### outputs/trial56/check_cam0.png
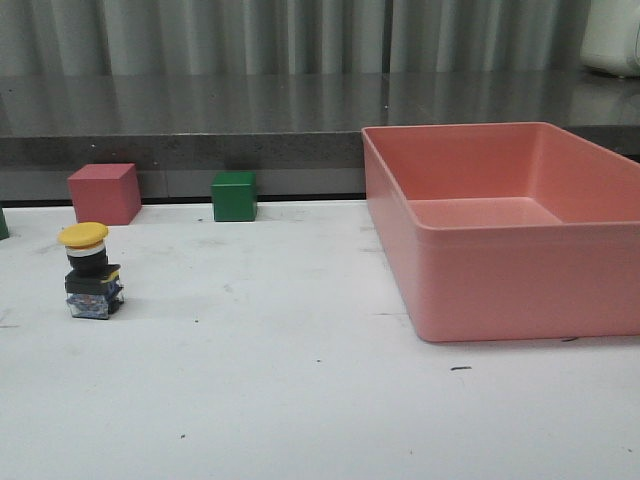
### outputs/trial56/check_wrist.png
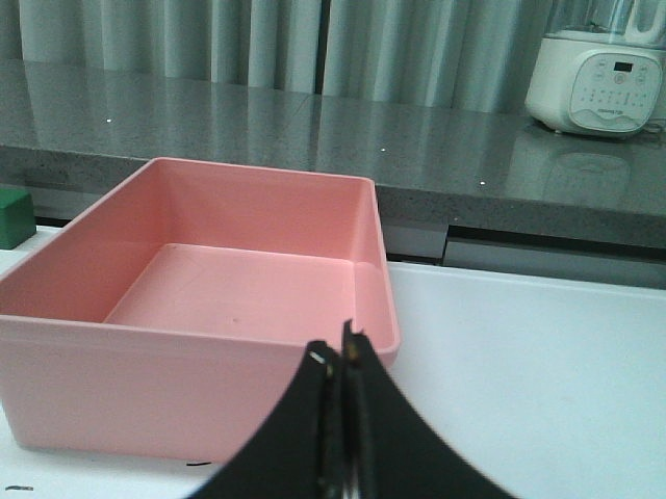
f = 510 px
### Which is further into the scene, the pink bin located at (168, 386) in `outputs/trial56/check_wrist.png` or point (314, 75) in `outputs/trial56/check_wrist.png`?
I think point (314, 75) in `outputs/trial56/check_wrist.png`.

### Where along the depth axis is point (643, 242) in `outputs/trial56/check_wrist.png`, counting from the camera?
About 58.0 cm.

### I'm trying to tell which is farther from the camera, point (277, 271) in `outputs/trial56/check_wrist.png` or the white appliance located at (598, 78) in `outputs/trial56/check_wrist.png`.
It's the white appliance located at (598, 78) in `outputs/trial56/check_wrist.png`.

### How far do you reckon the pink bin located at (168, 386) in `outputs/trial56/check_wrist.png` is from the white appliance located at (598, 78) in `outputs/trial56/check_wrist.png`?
The distance is about 86.1 cm.

